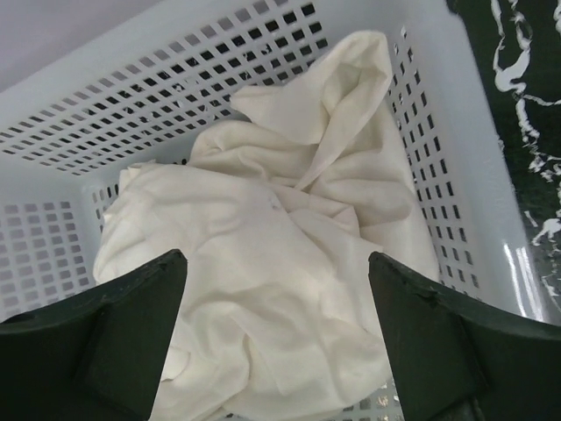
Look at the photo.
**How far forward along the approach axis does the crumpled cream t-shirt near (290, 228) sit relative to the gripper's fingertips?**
The crumpled cream t-shirt near (290, 228): 0.05m.

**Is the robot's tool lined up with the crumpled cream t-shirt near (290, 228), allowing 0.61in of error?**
no

